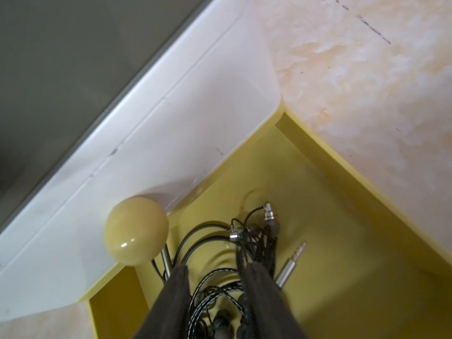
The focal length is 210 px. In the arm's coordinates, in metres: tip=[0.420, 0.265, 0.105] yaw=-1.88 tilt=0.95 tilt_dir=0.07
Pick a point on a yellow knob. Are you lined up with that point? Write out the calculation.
Yellow knob: pixel (136, 232)
Going straight down, the gripper lands at: (268, 270)
Error right in the picture ~ -0.027 m
Error up in the picture ~ 0.018 m
Picture right, in the arm's axes = (cos(yaw), sin(yaw)) = (cos(-1.88), sin(-1.88)) = (-0.304, -0.953)
Picture up, in the arm's axes = (-sin(yaw), cos(yaw)) = (0.953, -0.304)
Move = error right * picture right + error up * picture up = -0.027 * (-0.304, -0.953) + 0.018 * (0.953, -0.304) = (0.025, 0.020) m
Target = tip + move = (0.420, 0.265) + (0.025, 0.020) = (0.445, 0.285) m
Distance to move = sqrt(0.025**2 + 0.020**2) = 0.032 m
Lined up (within 0.02 m)? 0.032 >= 0.02, so no
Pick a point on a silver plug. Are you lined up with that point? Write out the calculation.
Silver plug: pixel (291, 263)
Going straight down, the gripper lands at: (268, 270)
Error right in the picture ~ 0.018 m
Error up in the picture ~ 0.005 m
Picture right, in the arm's axes = (cos(yaw), sin(yaw)) = (cos(-1.88), sin(-1.88)) = (-0.304, -0.953)
Picture up, in the arm's axes = (-sin(yaw), cos(yaw)) = (0.953, -0.304)
Move = error right * picture right + error up * picture up = 0.018 * (-0.304, -0.953) + 0.005 * (0.953, -0.304) = (-0.001, -0.019) m
Target = tip + move = (0.420, 0.265) + (-0.001, -0.019) = (0.419, 0.246) m
Distance to move = sqrt((-0.001)**2 + (-0.019)**2) = 0.019 m
Lined up (within 0.02 m)? 0.019 < 0.02, so yes
